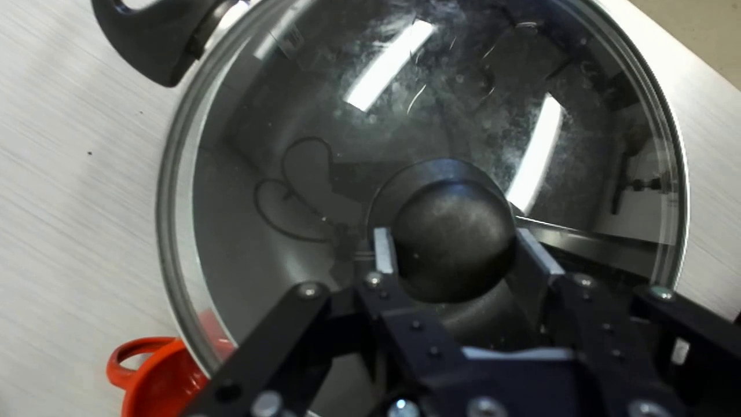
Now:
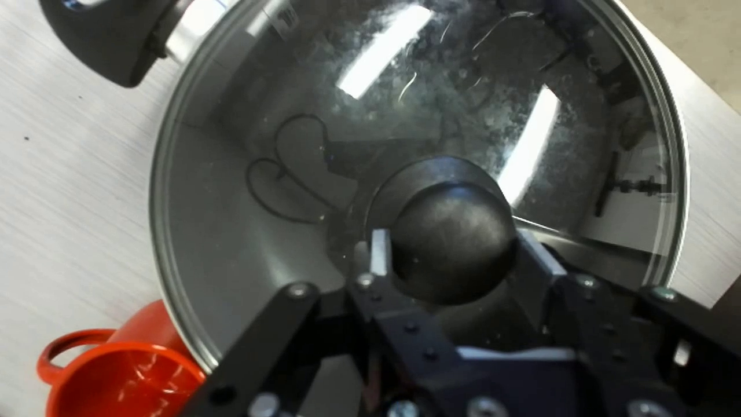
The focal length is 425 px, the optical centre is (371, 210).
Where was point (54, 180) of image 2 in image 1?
[114, 192]
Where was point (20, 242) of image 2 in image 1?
[80, 254]
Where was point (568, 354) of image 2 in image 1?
on the gripper
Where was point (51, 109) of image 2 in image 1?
[113, 123]
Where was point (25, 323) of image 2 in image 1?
[82, 336]
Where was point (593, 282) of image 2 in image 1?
on the gripper
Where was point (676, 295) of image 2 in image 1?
on the gripper
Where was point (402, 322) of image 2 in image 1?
on the gripper
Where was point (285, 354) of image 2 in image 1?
on the gripper
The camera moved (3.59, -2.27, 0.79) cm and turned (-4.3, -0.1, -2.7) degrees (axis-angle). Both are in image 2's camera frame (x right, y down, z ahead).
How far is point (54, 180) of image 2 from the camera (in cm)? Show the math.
Same point in image 1: (114, 192)
Lens distortion: small
Corrected for the turn = (114, 192) rotated by (4.3, 0.1, 2.7) degrees = (115, 148)
Disparity in x = 115 - 54 = 61 px
Pixels from centre = 115 - 371 = -256 px
Depth = (focal length * move right - pixels from centre * move ahead) / disparity = (425 * 3.59 - (-256) * 0.79) / 61 = (1525.75 - (-202.24)) / 61 = 1727.99 / 61 = 28.3 cm
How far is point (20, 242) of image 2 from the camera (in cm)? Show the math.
Same point in image 1: (80, 254)
Lens distortion: small
Corrected for the turn = (80, 254) rotated by (4.3, 0.1, 2.7) degrees = (81, 208)
Disparity in x = 81 - 20 = 61 px
Pixels from centre = 81 - 371 = -290 px
Depth = (focal length * move right - pixels from centre * move ahead) / disparity = (425 * 3.59 - (-290) * 0.79) / 61 = (1525.75 - (-229.1)) / 61 = 1754.85 / 61 = 28.8 cm
